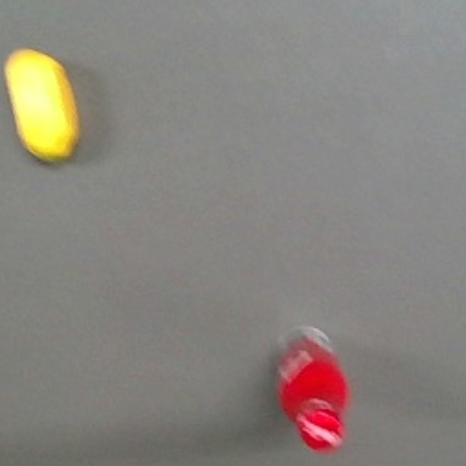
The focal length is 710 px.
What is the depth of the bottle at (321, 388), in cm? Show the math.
True size ≈ 5.0 cm
Edges: (277, 388), (347, 388)
Size in the image = 347 - 277 = 70 px
Depth = focal length * true size / size in the image = 710 * 5.0 / 70 = 50.7 cm
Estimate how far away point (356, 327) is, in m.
0.623
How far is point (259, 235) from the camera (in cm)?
60.7
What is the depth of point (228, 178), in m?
0.598
